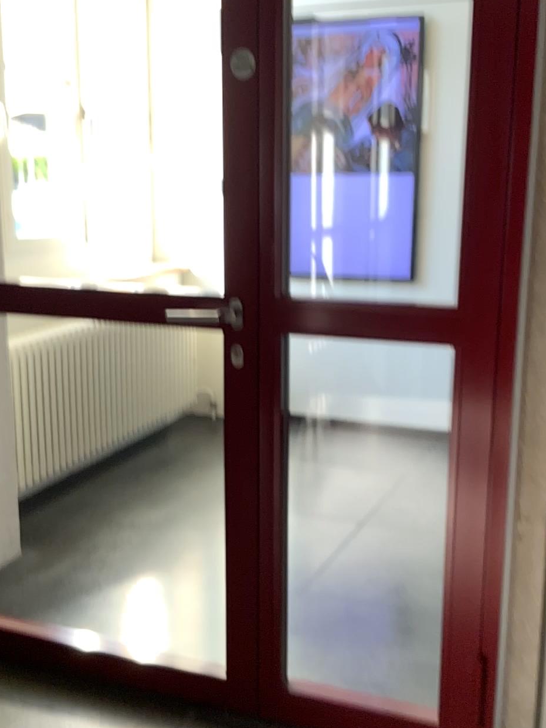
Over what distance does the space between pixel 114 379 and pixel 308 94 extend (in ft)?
5.67

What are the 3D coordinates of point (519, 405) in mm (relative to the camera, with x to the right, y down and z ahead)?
(511, 87, 1965)

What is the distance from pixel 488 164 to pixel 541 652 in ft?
3.42

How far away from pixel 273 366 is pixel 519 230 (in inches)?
25.1

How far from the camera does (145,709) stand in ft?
8.17

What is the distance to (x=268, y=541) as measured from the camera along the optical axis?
230 cm

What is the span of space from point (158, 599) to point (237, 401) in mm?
1077

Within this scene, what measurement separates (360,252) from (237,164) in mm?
2786

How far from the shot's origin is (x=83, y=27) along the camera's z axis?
4522 millimetres

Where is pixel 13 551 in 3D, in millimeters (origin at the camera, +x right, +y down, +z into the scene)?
(-949, 683, 3438)

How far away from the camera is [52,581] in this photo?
10.5 feet

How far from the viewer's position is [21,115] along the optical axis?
433 cm

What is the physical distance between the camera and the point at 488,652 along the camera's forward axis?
7.03 ft

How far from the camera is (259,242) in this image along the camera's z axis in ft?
7.08

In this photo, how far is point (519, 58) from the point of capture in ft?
6.18

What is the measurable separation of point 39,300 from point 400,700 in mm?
1389

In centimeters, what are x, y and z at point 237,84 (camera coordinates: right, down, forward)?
(-8, -62, 210)

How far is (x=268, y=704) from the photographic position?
2.38 m
